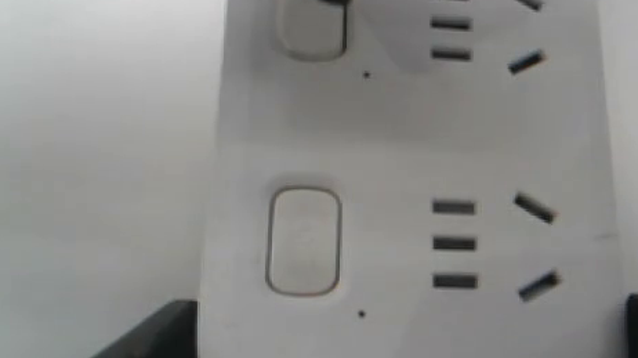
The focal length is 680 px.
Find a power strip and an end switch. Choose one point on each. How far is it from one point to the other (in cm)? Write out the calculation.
Power strip: at (408, 351), depth ≈ 10.5 cm
End switch: at (304, 241), depth ≈ 10.7 cm
Gap in the image plane ≈ 2.3 cm
Depth gap = 10.7 - 10.5 = 0.2 cm
Distance = √(gap in the image plane² + depth gap²) = √(2.3² + 0.2²) = 2.3 cm
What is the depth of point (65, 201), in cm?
13.4
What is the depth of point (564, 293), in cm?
11.1
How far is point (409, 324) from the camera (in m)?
0.106
